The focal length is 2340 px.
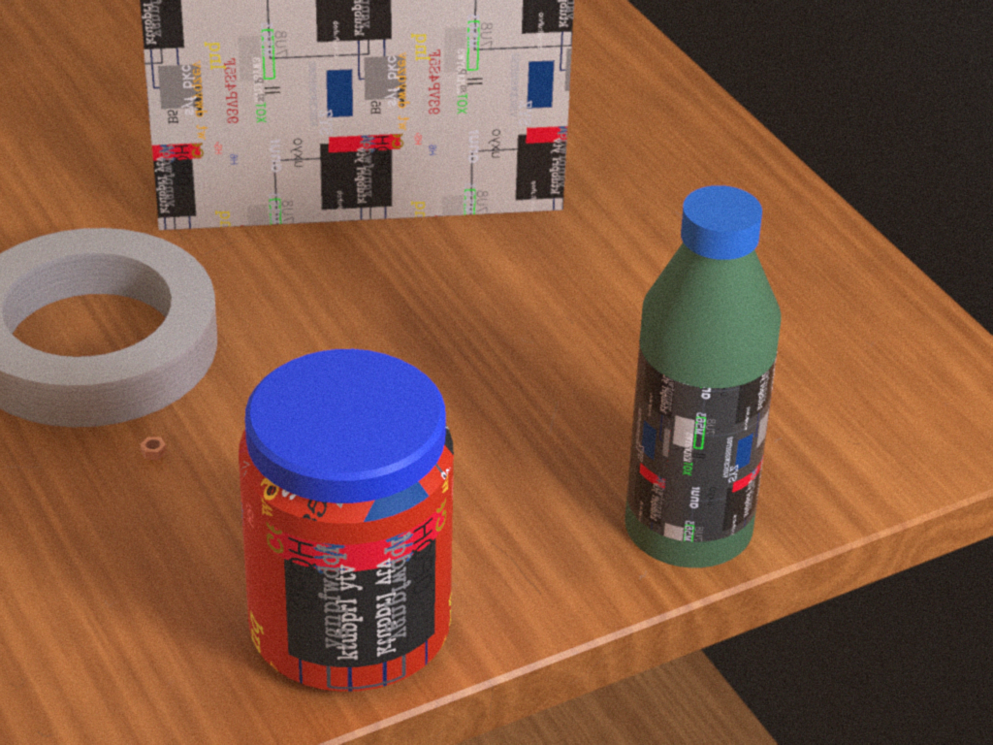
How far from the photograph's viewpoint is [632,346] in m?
1.08

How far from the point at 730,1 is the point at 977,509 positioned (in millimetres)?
642

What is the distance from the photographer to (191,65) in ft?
3.55

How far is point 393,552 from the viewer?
2.830 feet

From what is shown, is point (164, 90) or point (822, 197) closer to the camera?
point (164, 90)

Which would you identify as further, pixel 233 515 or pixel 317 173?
pixel 317 173

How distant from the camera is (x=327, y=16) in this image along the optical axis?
1074mm

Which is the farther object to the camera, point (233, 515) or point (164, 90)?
point (164, 90)

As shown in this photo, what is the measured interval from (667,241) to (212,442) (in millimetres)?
259

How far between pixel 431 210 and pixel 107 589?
0.29 m

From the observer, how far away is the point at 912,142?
56.22 inches

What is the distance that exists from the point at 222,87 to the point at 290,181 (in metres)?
0.06

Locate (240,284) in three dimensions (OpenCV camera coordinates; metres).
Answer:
(-0.121, -0.042, 1.109)

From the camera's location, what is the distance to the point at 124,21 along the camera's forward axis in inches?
50.67

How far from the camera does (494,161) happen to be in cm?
113.7

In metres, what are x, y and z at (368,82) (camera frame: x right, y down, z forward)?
(-0.060, -0.136, 1.099)

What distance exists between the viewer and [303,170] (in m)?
1.13
